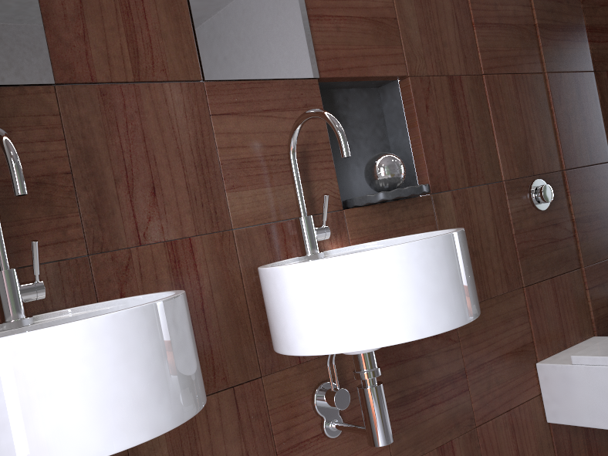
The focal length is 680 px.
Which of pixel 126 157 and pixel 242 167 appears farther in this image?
pixel 242 167

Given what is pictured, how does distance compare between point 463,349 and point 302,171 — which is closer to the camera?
point 302,171

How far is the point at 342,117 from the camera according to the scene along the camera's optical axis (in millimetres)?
1827

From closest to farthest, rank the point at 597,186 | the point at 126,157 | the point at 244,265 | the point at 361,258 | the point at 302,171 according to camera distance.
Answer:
1. the point at 361,258
2. the point at 126,157
3. the point at 244,265
4. the point at 302,171
5. the point at 597,186

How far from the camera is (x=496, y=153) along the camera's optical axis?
6.63 ft

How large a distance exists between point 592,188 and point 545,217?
0.29 meters

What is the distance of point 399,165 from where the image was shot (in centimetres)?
168

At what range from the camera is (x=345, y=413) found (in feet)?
5.12

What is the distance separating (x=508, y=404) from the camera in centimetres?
192

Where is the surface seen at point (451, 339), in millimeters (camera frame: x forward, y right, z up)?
(1808, 390, -293)

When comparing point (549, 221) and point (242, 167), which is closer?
point (242, 167)

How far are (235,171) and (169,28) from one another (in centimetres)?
32

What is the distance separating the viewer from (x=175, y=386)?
0.90 metres

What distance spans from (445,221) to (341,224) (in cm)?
37

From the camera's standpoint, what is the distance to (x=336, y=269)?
117cm

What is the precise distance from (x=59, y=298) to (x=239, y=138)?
51 centimetres

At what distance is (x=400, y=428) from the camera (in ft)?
5.44

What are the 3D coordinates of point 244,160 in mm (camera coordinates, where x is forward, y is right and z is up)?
(1479, -128, 145)

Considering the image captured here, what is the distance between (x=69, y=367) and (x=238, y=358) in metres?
0.64

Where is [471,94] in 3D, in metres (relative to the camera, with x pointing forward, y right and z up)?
(1.98, 0.48, 0.38)

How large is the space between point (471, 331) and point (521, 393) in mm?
273

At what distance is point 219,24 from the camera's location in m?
1.48

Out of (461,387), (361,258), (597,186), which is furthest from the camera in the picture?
(597,186)
